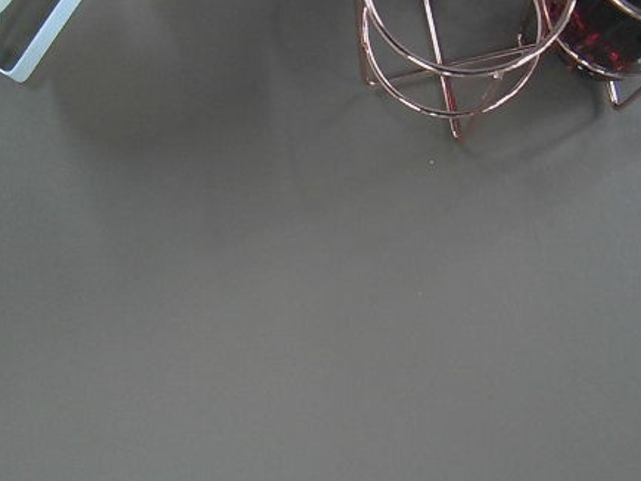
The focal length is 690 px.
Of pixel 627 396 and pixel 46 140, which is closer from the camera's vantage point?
pixel 627 396

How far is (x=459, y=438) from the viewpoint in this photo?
37.1 cm

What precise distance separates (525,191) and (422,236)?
6.3 centimetres

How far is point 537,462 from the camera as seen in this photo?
0.366 metres

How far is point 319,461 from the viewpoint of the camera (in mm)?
377

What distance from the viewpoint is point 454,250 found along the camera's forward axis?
38.1 cm

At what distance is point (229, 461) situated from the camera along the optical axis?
1.250 feet

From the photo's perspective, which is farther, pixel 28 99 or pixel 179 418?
pixel 28 99

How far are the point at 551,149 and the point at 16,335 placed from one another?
321 millimetres

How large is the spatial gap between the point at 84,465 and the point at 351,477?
0.494 feet

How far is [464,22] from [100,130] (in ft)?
0.714

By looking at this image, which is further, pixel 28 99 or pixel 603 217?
pixel 28 99

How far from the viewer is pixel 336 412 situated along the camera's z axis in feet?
1.241

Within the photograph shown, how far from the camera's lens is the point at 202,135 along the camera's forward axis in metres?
0.400

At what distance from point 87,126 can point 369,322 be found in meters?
0.198

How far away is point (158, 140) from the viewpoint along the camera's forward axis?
1.319ft

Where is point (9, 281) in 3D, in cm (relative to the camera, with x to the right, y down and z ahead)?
(-17.8, 2.4, 40.2)

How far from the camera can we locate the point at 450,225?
0.383 meters

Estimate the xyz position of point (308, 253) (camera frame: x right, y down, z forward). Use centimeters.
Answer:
(-0.7, 0.7, 38.8)

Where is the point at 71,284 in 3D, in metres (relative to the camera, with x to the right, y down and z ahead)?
(-0.142, 0.025, 0.399)

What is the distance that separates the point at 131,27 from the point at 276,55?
0.086 meters
